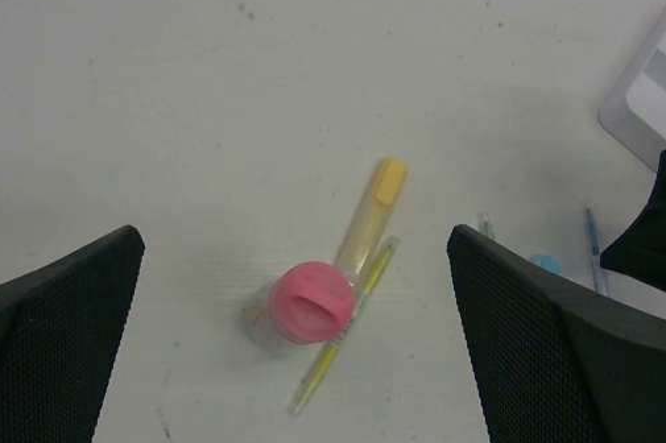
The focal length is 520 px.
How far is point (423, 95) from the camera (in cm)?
47.6
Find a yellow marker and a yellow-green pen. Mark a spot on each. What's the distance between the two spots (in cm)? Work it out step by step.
Yellow marker: pixel (372, 208), depth ~ 41.4 cm
Yellow-green pen: pixel (319, 371), depth ~ 36.8 cm
Difference in the image plane ~ 12.1 cm
Depth difference = 41.4 - 36.8 = 4.6 cm
Total distance = sqrt(difference in the image plane**2 + depth difference**2) = sqrt(12.1**2 + 4.6**2) = 12.9 cm
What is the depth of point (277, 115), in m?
0.433
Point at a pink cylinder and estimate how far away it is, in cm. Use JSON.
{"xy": [311, 301], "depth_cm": 25.5}
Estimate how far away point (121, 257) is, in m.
0.138
